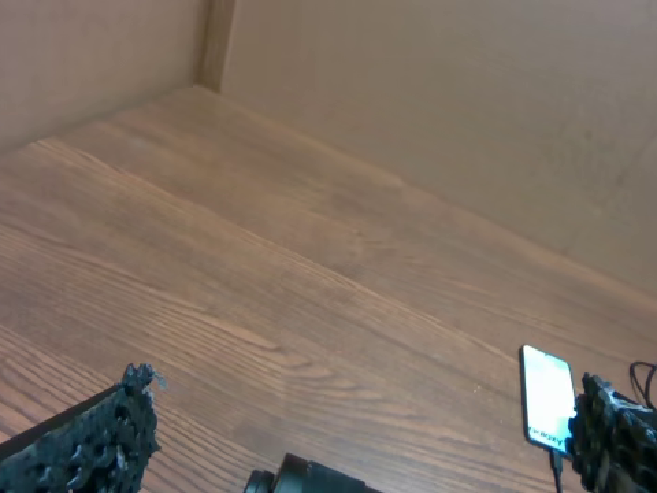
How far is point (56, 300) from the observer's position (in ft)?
1.583

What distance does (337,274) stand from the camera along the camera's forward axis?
0.639 meters

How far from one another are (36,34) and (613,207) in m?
0.979

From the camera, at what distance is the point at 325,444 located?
43.6cm

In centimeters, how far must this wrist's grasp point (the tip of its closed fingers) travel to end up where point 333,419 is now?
39.3

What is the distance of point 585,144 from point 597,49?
0.533ft

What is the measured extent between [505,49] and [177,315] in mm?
683

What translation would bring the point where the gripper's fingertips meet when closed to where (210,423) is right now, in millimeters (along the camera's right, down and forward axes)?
(-117, 131, 329)

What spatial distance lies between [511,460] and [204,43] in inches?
36.71

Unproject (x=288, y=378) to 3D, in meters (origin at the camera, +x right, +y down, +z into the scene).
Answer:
(-0.042, 0.142, 0.484)

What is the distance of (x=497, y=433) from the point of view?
0.501m

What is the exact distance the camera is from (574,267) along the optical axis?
86.2cm

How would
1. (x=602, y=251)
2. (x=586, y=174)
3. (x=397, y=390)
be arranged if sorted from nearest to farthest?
(x=397, y=390)
(x=586, y=174)
(x=602, y=251)

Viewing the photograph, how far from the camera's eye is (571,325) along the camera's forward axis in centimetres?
70.4

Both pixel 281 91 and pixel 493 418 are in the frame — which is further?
pixel 281 91

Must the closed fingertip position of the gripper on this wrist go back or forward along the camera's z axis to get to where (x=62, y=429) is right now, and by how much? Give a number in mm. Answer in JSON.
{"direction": "back", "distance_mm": 22}

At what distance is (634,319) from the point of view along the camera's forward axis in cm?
77.8

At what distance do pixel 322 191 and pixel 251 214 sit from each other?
164mm

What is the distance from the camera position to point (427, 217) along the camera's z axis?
84.4cm

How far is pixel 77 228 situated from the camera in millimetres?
569

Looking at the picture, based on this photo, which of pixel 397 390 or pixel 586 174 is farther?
pixel 586 174

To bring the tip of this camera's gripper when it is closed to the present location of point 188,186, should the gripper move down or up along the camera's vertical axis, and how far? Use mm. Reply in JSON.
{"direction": "up", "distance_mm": 125}

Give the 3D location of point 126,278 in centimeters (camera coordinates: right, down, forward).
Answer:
(-22.9, 3.7, 53.0)

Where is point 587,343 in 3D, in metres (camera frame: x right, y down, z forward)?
(0.420, 0.156, 0.681)

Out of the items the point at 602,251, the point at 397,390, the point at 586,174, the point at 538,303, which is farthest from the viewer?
the point at 602,251

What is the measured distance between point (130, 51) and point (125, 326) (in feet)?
1.744

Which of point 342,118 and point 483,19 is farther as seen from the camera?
point 342,118
